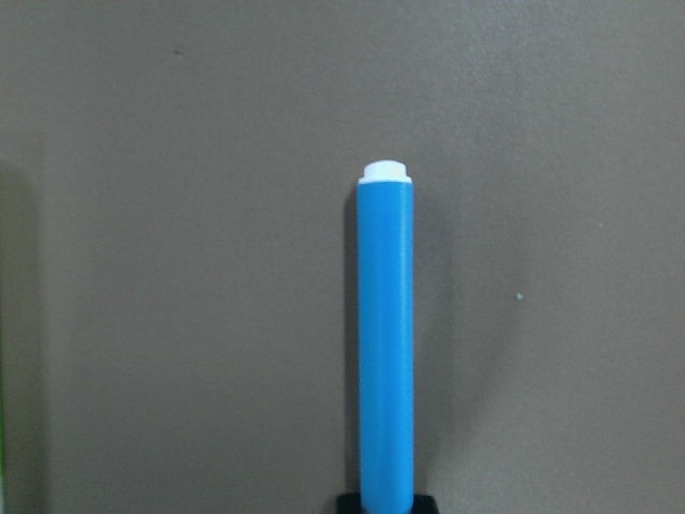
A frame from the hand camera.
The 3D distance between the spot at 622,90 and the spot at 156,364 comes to 6.5 inches.
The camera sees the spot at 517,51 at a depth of 5.8 inches.
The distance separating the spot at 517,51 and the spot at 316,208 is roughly 3.0 inches.
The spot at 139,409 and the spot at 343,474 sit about 2.6 inches from each other.
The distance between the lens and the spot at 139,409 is 5.9 inches.
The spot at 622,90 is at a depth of 5.9 inches.
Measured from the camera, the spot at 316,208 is 5.9 inches away.
